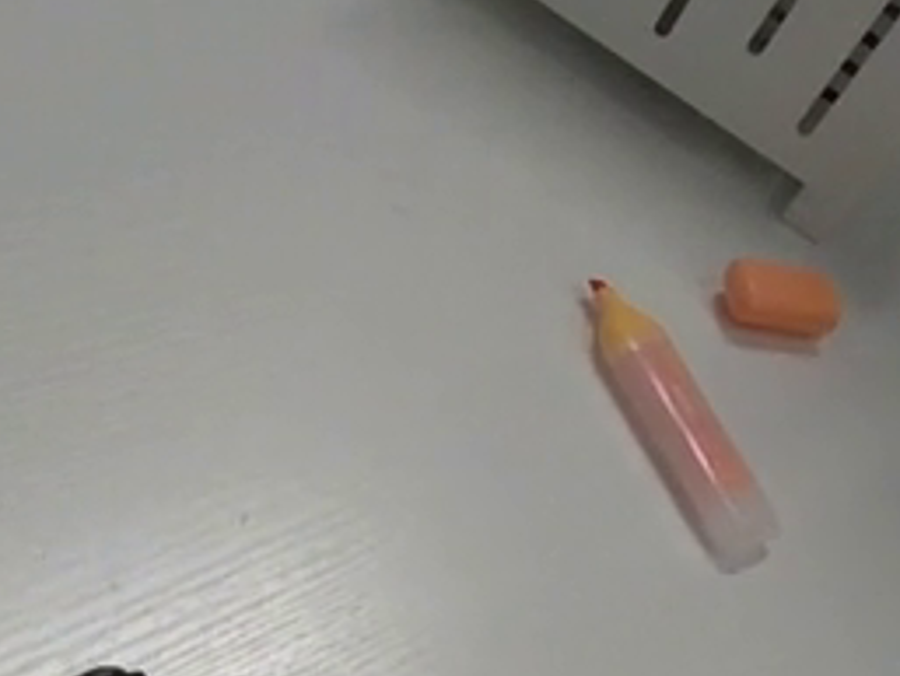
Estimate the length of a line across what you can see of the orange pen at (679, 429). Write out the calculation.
Actual size ≈ 10.5 cm
Edge pixels: (590, 283), (758, 558)
Apparent size = √((758 - 590)² + (558 - 283)²) = 322 px
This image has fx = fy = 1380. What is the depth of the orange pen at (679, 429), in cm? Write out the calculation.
Distance from the camera = focal length × actual size / apparent size = 1380 × 10.5 / 322 = 45.0 cm
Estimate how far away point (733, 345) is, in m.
0.471
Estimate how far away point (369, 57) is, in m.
0.463
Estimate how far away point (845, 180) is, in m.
0.502
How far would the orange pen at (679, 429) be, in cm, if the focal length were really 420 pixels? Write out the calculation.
Distance from the camera = focal length × actual size / apparent size = 420 × 10.5 / 322 = 13.7 cm
